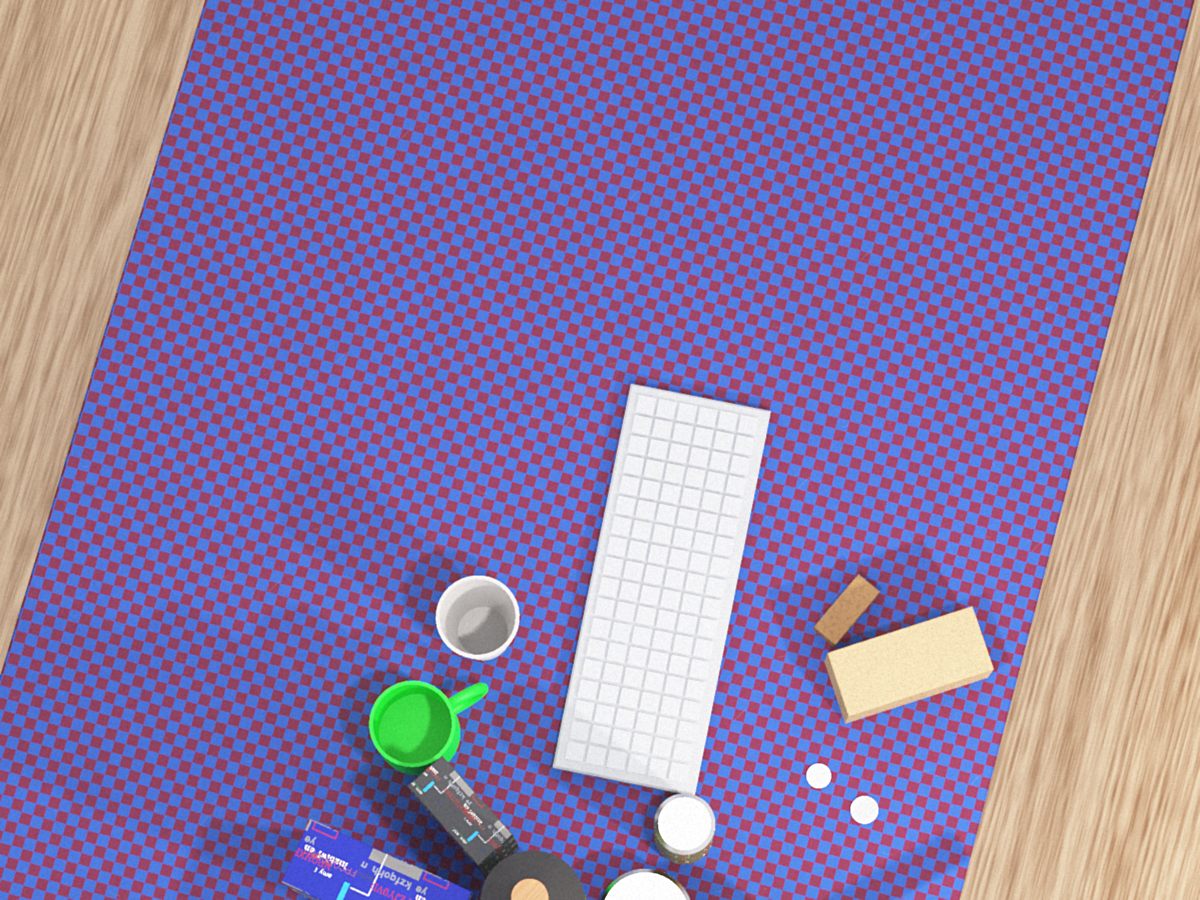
Query: please estimate depth for the cup at [477, 617]
Result: 11.9 ft.
Query: Seen from the camera, which is farther off, the box at [908, 664] or point [1023, 685]?
Result: Point [1023, 685].
Query: So how far away from us is the can at [684, 828] in this picture?
Result: 11.4 ft.
Query: In this photo, does point [637, 399] lie less than 20 ft from the point the shot was taken from?
Result: Yes.
